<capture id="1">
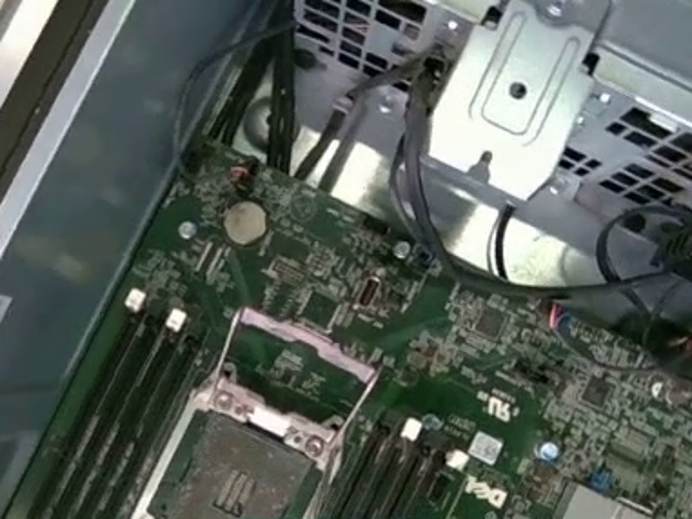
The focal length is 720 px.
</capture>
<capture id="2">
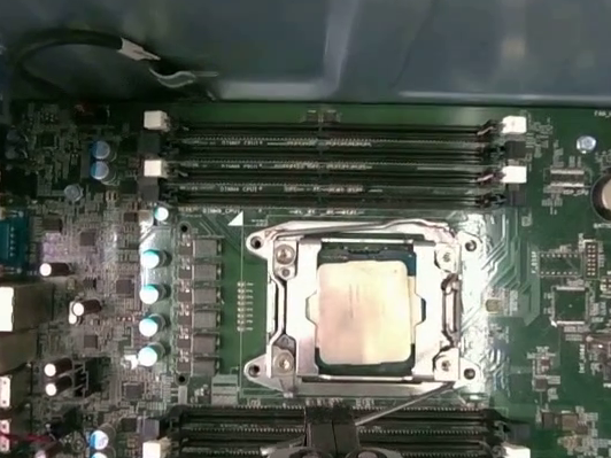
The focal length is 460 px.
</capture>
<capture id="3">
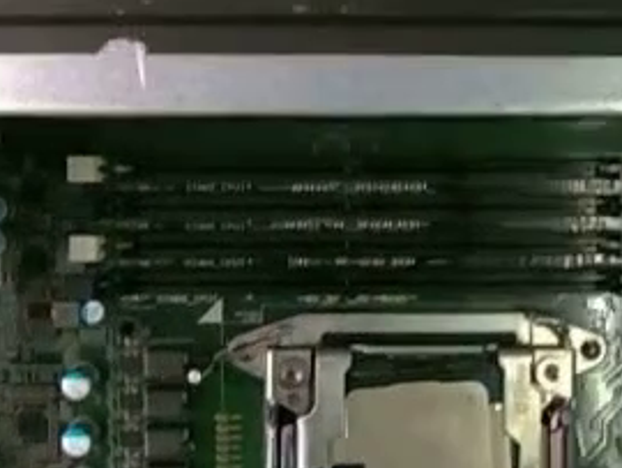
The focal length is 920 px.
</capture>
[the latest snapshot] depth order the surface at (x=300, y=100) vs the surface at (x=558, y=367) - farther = the surface at (x=558, y=367)
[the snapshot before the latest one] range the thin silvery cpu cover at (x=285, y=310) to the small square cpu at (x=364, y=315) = 3.4cm
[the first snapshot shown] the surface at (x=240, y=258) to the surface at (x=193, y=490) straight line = 10.9cm
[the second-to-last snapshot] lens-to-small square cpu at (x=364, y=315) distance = 19.0cm
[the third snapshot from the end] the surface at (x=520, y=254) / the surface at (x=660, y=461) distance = 11.5cm
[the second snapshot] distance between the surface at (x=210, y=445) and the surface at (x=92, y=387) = 5.6cm
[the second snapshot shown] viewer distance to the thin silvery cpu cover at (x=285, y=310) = 19.4cm
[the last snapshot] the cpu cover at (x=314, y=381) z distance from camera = 24.8cm
